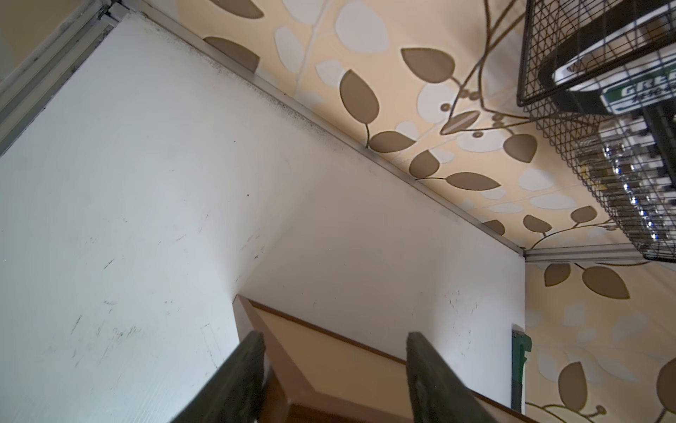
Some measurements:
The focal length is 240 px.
Input: How far is the surface at <433, 67> from where the picture was taken?
Output: Roughly 358 mm.
Input: Which of these two is further from the camera: the surface at <270, 81>, the surface at <126, 203>?
Output: The surface at <270, 81> is farther.
Input: What's nearer the camera in this picture, the surface at <587, 32> or the surface at <141, 384>?
Output: Closer: the surface at <587, 32>
Input: What's the depth of the surface at <342, 307> in this frame?
Output: Somewhere near 437 mm.
Input: Compute the norm of the vector from the surface at <450, 71> to the surface at <342, 307>.
Output: Somewhere around 407 mm.
Input: Need depth of the surface at <450, 71> from the camera.
Output: 356 mm.
